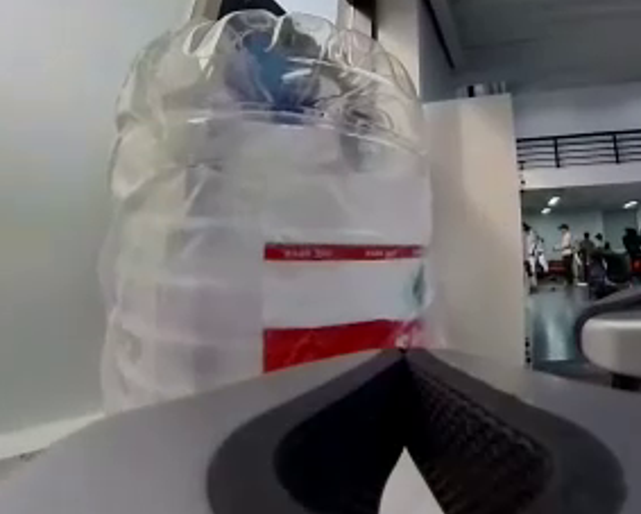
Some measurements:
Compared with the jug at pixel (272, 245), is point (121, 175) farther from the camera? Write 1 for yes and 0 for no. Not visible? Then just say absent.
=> 1.
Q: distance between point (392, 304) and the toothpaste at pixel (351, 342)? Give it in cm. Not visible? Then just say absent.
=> absent
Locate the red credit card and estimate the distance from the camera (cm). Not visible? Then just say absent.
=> absent
